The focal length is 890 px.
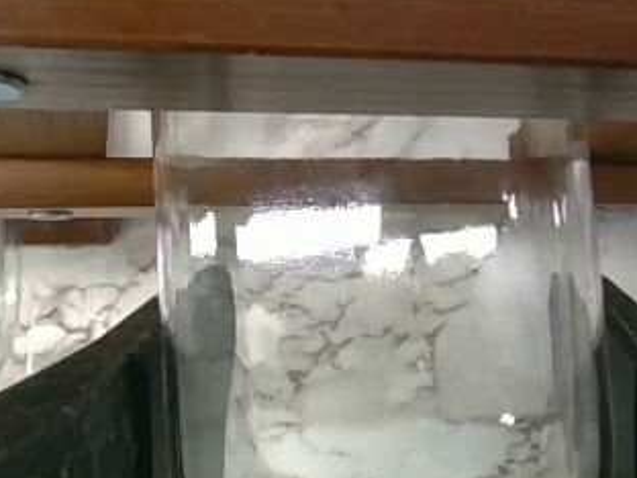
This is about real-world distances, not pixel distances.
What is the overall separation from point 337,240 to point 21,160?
0.077 m

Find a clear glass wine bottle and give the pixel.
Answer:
[384, 399]

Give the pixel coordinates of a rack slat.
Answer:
(384,13)

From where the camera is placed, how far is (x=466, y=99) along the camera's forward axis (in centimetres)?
9.7

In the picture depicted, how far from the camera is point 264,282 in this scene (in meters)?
0.113

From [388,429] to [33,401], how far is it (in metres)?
0.042

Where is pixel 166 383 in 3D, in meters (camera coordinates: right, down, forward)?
(-0.018, 0.017, 0.110)

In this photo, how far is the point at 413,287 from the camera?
112 millimetres

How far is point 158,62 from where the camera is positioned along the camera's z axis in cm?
8.3

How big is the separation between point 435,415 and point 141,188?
0.248 ft

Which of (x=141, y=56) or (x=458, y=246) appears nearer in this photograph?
(x=141, y=56)

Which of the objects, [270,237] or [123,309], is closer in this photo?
[270,237]

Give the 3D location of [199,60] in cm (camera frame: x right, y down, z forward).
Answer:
(-1.1, -1.7, 8.3)

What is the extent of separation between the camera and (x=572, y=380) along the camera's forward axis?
0.116 meters

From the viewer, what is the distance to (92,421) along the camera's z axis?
0.298ft

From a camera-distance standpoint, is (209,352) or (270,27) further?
(209,352)

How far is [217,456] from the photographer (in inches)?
4.51

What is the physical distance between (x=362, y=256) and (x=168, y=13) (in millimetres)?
43

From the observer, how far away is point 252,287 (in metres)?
0.113
